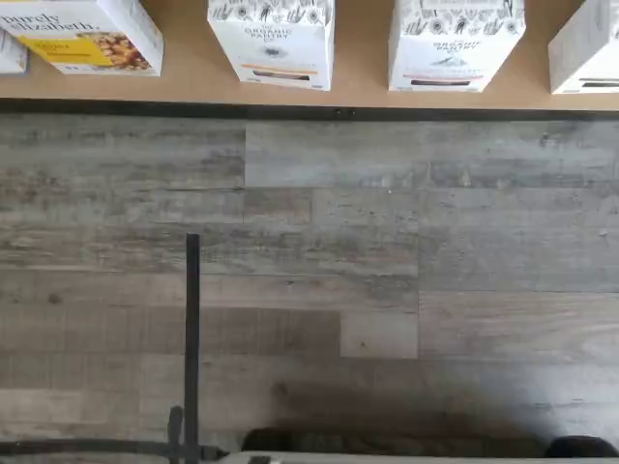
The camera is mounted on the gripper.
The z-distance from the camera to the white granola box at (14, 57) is 74.4cm.
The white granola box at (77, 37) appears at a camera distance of 64.7cm.
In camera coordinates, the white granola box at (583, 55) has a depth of 63.2cm.
